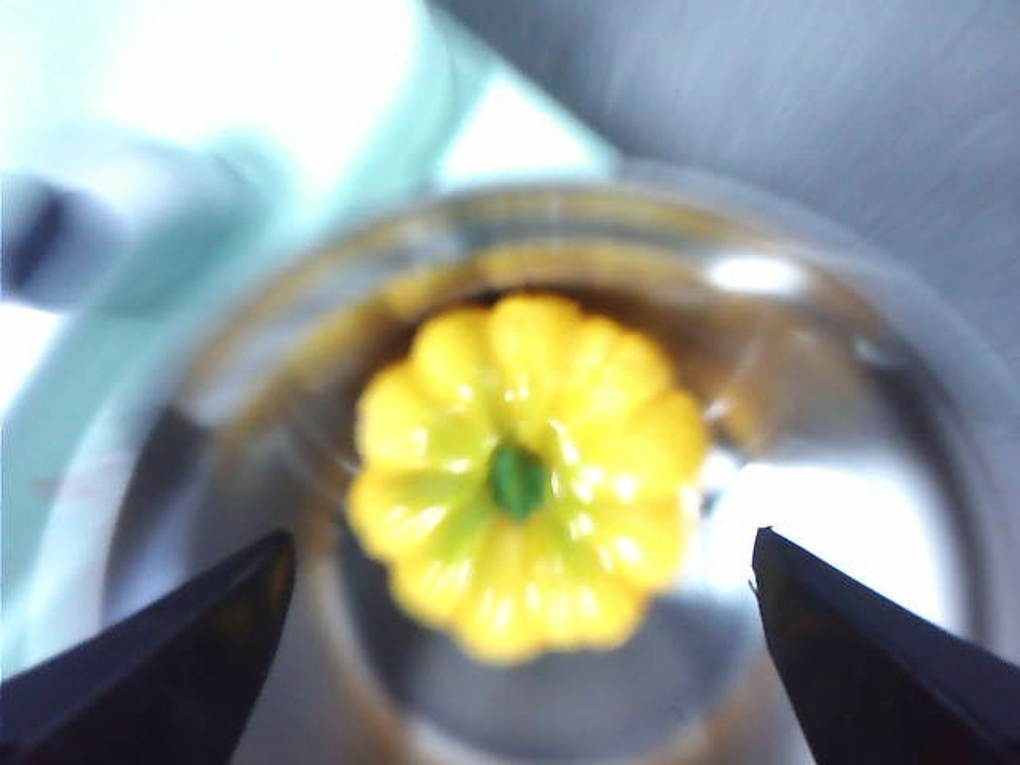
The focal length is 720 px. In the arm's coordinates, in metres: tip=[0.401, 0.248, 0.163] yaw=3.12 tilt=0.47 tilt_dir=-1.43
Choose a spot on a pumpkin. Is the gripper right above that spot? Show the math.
Pumpkin: at (525, 469)
Spot straight below the gripper: (534, 539)
Gap right in the image ≈ -0.002 m
Gap up in the image ≈ 0.014 m
Image right, in the arm's axes = (cos(yaw), sin(yaw)) = (cos(3.12), sin(3.12)) = (-1.000, 0.022)
Image up, in the arm's axes = (-sin(yaw), cos(yaw)) = (-0.022, -1.000)
Move = gap right · image right + gap up · image up = -0.002 · (-1.000, 0.022) + 0.014 · (-0.022, -1.000) = (0.002, -0.014) m
Goal = tip + move = (0.401, 0.248) + (0.002, -0.014) = (0.403, 0.234) m
Length of the move = √(0.002² + (-0.014)²) = 0.014 m
Lined up (within 0.02 m)? 0.014 < 0.02, so yes
